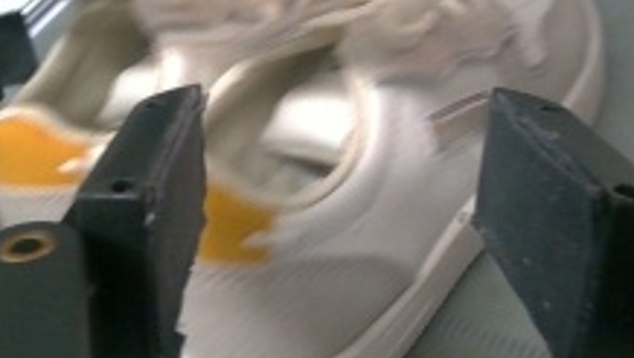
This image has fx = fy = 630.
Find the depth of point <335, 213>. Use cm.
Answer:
~13.1 cm.
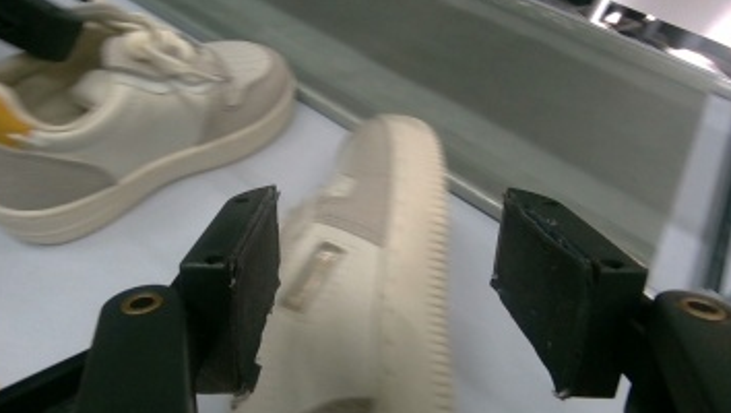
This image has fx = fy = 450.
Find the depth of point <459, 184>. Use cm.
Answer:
~24.8 cm.
